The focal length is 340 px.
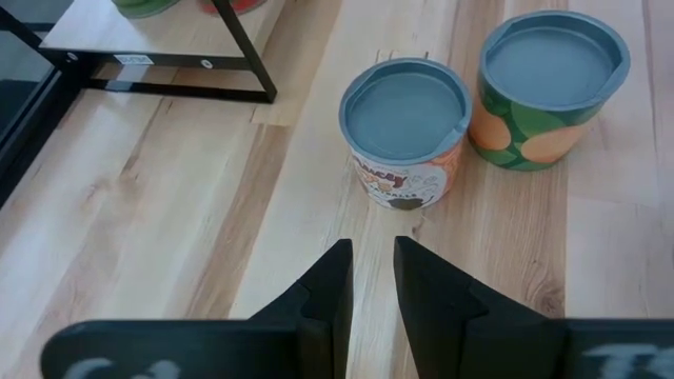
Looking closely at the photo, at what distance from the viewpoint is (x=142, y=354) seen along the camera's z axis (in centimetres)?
3.6

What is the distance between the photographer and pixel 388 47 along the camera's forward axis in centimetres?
26.3

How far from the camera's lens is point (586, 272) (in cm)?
17.3

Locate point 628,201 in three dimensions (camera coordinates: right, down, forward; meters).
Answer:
(0.156, 0.004, 0.183)

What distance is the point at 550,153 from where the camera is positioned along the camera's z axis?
18.1 cm

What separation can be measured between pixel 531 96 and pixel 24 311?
0.340m

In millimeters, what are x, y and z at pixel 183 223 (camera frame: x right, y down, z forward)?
(-108, 21, 235)

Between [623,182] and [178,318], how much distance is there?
0.270 metres

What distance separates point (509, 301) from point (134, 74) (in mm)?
358

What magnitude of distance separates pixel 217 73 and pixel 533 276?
277mm

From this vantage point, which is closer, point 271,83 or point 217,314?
point 217,314

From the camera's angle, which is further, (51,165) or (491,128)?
(51,165)

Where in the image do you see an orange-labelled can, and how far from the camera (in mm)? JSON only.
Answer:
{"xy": [405, 126], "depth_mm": 173}

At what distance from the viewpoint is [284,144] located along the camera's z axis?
0.803 ft

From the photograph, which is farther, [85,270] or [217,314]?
[85,270]

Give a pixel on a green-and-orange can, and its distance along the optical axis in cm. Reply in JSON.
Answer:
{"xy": [548, 84], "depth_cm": 16.5}

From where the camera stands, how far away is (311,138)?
242 mm

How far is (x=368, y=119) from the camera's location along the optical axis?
177 millimetres

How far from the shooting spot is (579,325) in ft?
0.115
